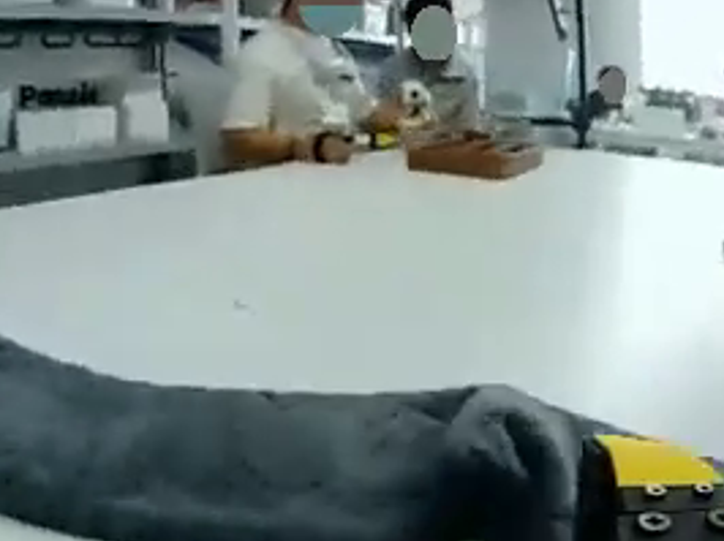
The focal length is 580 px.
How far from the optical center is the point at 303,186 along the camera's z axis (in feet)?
3.635

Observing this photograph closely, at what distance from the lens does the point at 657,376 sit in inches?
15.70

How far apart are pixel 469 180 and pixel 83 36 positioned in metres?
2.210

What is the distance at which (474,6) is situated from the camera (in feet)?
15.848

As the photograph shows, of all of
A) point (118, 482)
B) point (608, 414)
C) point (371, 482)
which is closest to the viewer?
point (118, 482)

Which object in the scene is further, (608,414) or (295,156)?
(295,156)

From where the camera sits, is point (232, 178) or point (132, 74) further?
point (132, 74)

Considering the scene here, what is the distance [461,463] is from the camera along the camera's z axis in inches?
9.14

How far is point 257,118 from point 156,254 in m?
0.927

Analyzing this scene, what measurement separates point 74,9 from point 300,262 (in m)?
1.747

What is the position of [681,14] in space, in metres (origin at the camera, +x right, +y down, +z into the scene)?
(3.429, -2.401, 4.852)

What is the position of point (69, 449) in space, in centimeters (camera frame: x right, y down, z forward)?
(-13.6, 9.2, 24.5)

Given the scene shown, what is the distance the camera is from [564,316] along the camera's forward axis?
0.515m

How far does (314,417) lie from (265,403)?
29 mm

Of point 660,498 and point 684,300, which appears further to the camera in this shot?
point 684,300

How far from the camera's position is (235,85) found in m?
1.490

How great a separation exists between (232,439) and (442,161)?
3.629ft

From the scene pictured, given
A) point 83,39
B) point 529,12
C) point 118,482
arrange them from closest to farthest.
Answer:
point 118,482 → point 83,39 → point 529,12

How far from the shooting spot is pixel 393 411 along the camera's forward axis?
0.324 m

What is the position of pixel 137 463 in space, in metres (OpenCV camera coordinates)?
(-0.102, 0.095, 0.249)

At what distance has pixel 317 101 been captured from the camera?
1.499 meters

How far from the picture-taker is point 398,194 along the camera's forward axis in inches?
41.77

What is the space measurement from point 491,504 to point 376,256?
0.466 m
